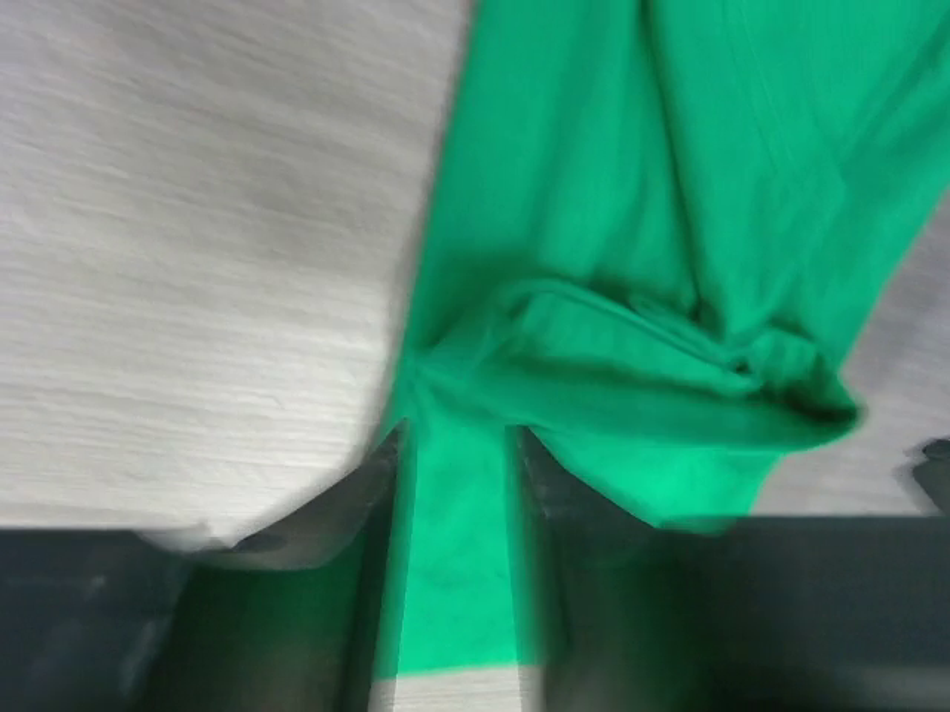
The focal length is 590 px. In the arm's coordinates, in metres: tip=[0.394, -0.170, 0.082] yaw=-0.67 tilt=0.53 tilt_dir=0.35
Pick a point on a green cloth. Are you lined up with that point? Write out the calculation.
Green cloth: at (685, 193)
Going straight down, the gripper lands at: (412, 341)
Gap right in the image ≈ 0.097 m
Gap up in the image ≈ 0.048 m
Image right, in the arm's axes = (cos(yaw), sin(yaw)) = (cos(-0.67), sin(-0.67)) = (0.784, -0.621)
Image up, in the arm's axes = (-sin(yaw), cos(yaw)) = (0.621, 0.784)
Move = gap right × image right + gap up × image up = 0.097 × (0.784, -0.621) + 0.048 × (0.621, 0.784) = (0.106, -0.023) m
Target = tip + move = (0.394, -0.170) + (0.106, -0.023) = (0.500, -0.193) m
Distance to move = √(0.106² + (-0.023)²) = 0.108 m
Lined up (within 0.02 m)? 0.108 ≥ 0.02, so no
